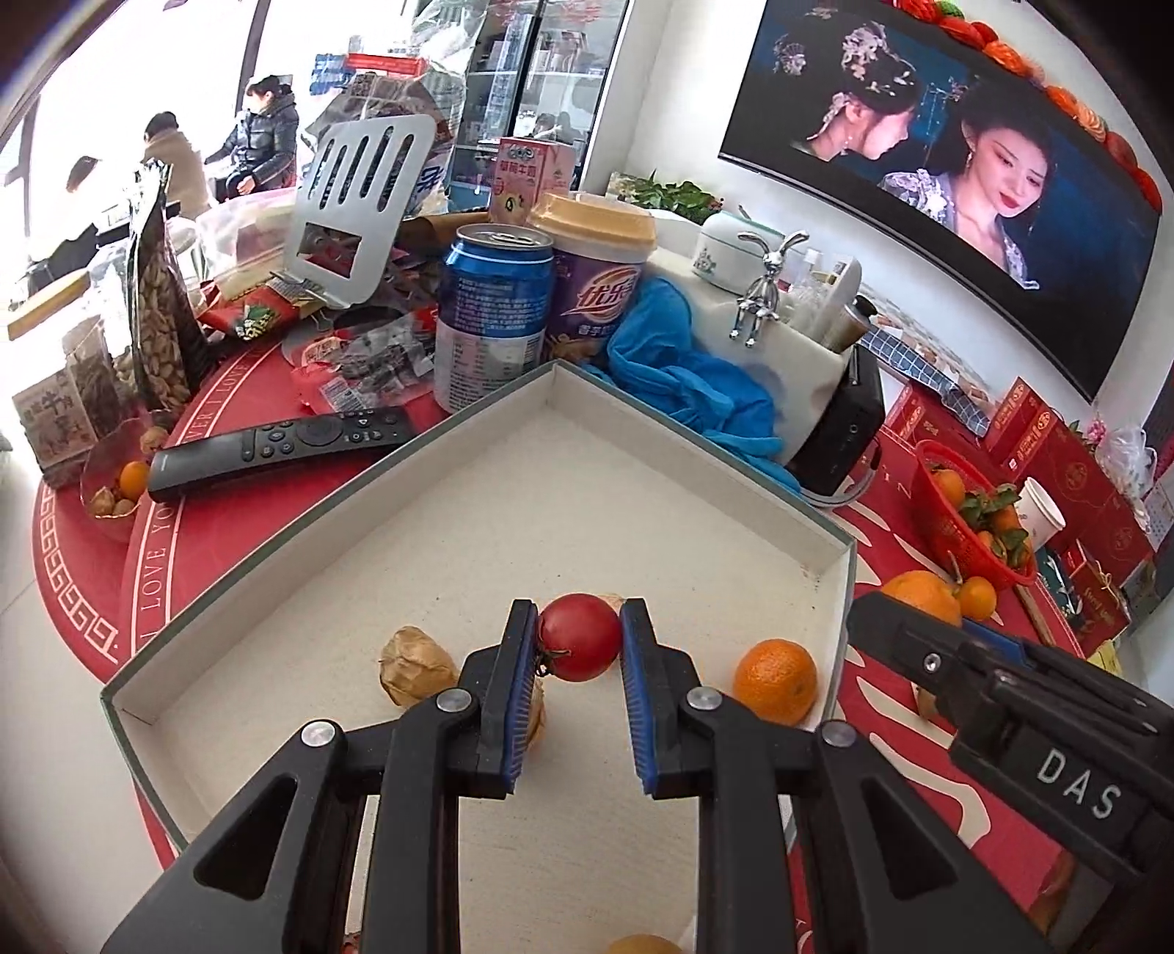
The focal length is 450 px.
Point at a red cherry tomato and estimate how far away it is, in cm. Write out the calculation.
Location: (580, 637)
Edge pixels: (580, 593), (580, 682)
Apparent span = 682 - 593 = 89 px
Physical span ≈ 2.3 cm
Distance from the camera = focal length × physical span / apparent span = 450 × 2.3 / 89 = 11.6 cm
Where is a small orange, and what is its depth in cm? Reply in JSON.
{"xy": [776, 681], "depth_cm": 14.7}
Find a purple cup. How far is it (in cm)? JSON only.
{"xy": [595, 279], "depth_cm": 23.8}
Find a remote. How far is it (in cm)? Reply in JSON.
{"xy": [283, 445], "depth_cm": 19.4}
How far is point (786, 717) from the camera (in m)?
0.145
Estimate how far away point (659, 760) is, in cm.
6.7
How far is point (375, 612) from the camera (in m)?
0.163
